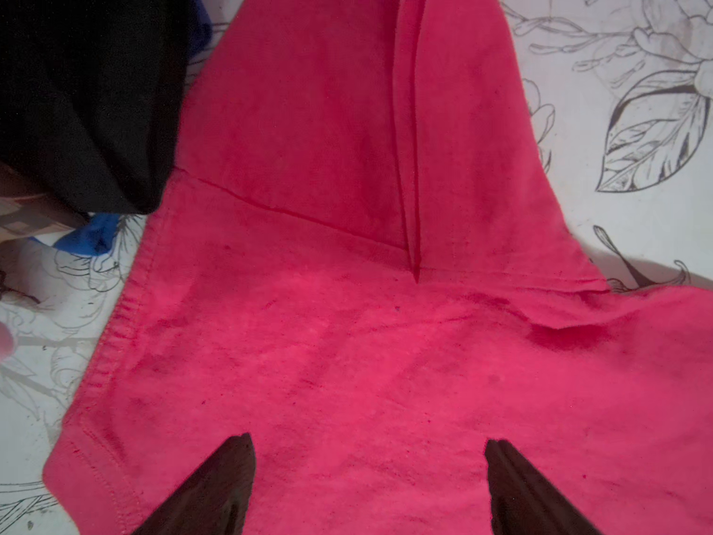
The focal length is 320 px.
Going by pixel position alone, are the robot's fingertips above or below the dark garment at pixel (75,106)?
In the image, the robot's fingertips are below the dark garment at pixel (75,106).

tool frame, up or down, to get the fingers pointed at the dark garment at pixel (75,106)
In the gripper's frame, pointing straight at the dark garment at pixel (75,106) requires the gripper to move up.

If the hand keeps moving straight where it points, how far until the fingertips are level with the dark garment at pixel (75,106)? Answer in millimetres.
Around 59 millimetres to go.

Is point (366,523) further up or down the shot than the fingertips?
Point (366,523) is further down in the shot.

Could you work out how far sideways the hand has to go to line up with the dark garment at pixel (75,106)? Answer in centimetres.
10.1 centimetres to the left to line up with the dark garment at pixel (75,106).

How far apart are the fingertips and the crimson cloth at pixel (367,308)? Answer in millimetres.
65 millimetres away.

